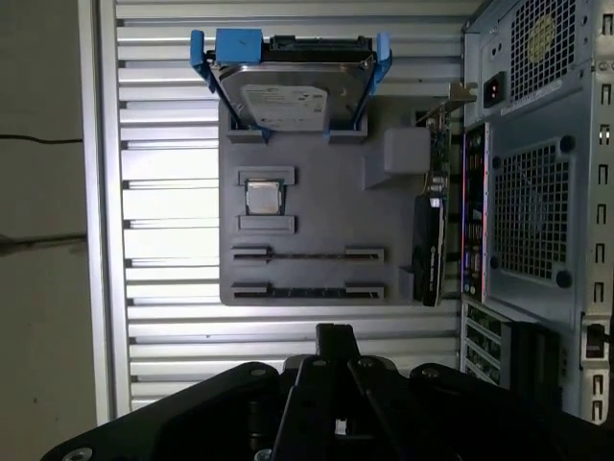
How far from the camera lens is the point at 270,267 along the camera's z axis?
373mm

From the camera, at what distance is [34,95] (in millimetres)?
1159

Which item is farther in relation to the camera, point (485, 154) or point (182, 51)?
point (182, 51)

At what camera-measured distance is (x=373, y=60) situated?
221mm

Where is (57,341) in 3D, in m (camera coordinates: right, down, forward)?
(-0.795, 0.337, 1.189)

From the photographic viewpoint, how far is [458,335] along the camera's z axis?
1.270ft

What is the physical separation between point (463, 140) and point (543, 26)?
116 mm

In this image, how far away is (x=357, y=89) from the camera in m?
0.26

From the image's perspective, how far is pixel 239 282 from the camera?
0.37 metres

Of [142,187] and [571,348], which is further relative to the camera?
[142,187]

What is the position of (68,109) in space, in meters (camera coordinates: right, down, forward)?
(-0.743, -0.388, 1.165)

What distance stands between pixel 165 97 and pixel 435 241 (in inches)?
11.37

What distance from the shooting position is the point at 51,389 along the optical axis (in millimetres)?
1200

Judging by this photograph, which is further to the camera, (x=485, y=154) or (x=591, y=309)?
(x=485, y=154)

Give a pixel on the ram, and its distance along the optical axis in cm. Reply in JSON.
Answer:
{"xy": [307, 254], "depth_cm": 37.2}

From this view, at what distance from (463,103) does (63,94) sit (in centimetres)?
129.6

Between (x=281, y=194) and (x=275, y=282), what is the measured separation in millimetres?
86

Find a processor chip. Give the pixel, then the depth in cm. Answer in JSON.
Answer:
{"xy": [262, 197], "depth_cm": 36.2}

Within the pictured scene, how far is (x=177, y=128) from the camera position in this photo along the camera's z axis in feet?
1.23
